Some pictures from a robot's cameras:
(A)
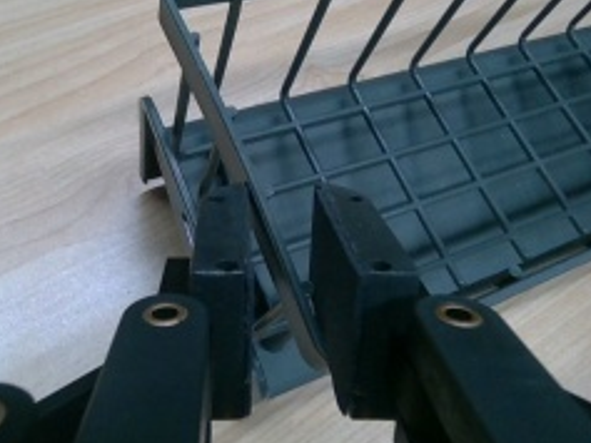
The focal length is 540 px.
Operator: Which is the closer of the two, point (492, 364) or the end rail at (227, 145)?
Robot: point (492, 364)
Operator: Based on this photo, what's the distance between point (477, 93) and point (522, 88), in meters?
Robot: 0.024
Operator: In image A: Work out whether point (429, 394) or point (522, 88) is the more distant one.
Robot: point (522, 88)
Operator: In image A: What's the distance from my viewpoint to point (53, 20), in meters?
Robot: 0.235
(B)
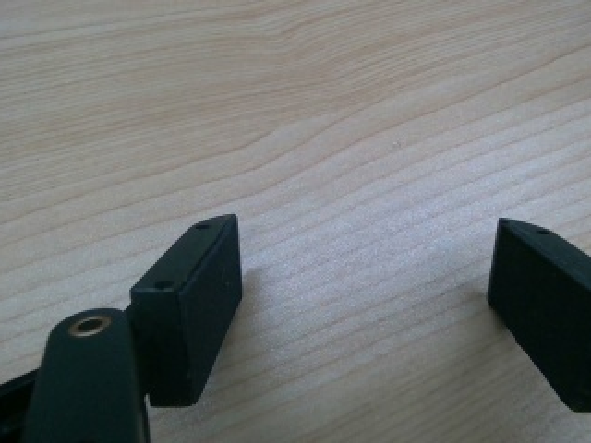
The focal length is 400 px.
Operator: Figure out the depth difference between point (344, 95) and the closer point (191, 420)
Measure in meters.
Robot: 0.047
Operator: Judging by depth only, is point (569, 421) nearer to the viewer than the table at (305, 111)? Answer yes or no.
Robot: yes
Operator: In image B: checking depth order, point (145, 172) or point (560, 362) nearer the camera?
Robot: point (560, 362)
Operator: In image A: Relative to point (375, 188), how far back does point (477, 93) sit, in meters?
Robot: 0.034
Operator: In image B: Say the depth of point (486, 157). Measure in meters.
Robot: 0.127
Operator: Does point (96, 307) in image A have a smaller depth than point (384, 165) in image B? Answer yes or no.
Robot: no
